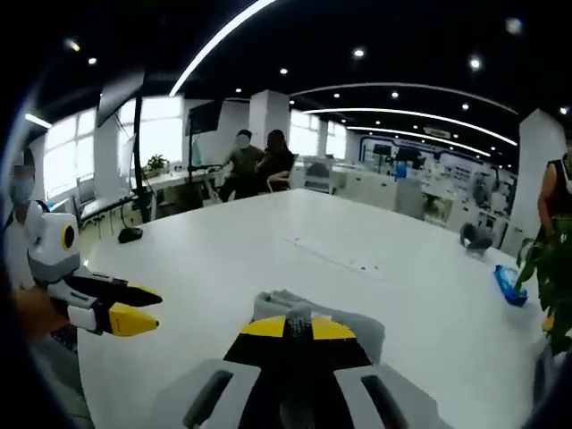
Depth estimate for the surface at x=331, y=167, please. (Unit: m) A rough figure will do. 2.51m.
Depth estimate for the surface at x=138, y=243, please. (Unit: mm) 407mm.
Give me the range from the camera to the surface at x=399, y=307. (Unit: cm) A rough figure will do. 27cm.
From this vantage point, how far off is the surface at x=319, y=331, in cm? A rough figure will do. 9cm.
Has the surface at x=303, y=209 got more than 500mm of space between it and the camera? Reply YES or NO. YES.
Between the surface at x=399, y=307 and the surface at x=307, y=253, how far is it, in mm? 241mm.
